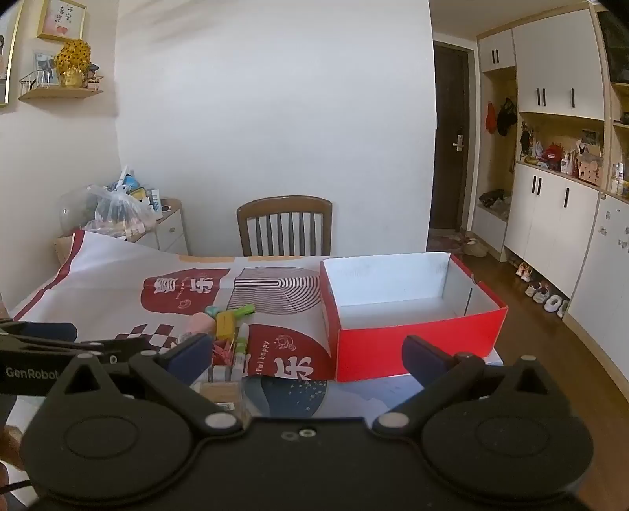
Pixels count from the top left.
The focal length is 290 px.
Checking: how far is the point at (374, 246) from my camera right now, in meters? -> Roughly 1.52 m.
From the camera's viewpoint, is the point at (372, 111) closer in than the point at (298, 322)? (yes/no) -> No
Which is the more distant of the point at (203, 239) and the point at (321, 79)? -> The point at (203, 239), by depth.
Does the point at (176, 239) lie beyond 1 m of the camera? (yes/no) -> Yes
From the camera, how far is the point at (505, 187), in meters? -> Looks like 2.59 m.
